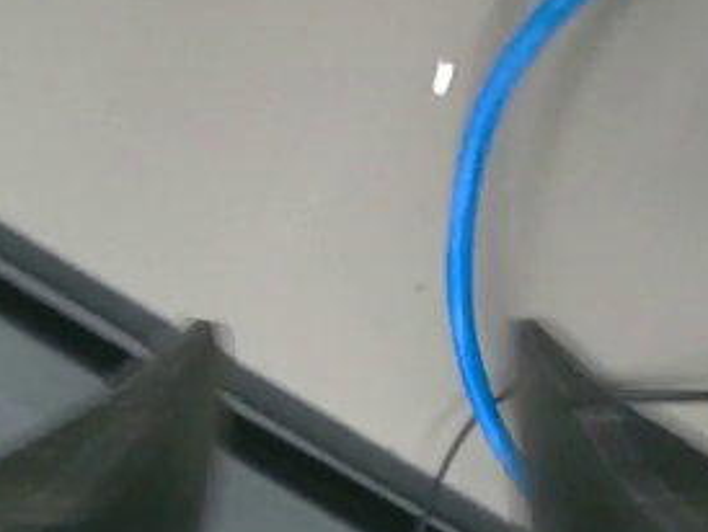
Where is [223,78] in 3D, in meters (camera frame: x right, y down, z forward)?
(-0.031, -0.045, 0.243)

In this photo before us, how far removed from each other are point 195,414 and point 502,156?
124mm

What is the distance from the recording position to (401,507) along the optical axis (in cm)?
31.6

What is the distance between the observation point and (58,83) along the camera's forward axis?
0.265 metres

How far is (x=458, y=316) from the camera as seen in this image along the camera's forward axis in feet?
0.820

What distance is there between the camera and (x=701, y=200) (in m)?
0.214

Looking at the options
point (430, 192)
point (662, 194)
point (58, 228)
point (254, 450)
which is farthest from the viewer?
point (254, 450)

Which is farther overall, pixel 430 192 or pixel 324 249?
pixel 324 249

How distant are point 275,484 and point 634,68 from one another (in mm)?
184

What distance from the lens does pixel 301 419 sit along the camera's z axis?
0.308 meters

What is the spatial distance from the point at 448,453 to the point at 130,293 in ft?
0.340

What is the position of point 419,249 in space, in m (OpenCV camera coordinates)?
(0.017, -0.004, 0.251)

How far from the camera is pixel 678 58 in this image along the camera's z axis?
0.648 ft

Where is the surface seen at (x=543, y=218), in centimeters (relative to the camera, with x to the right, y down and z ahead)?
(4.4, -1.1, 23.2)

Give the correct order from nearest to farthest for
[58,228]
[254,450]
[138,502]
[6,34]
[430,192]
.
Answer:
1. [138,502]
2. [430,192]
3. [6,34]
4. [58,228]
5. [254,450]

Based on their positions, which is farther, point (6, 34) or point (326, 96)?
point (6, 34)

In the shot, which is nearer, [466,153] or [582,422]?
[582,422]

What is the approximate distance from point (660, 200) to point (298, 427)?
0.140 meters

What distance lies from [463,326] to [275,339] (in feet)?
0.207

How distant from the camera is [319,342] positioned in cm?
28.4

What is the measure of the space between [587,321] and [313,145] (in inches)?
3.10

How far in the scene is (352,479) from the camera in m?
0.317

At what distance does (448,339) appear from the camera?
26.5 centimetres
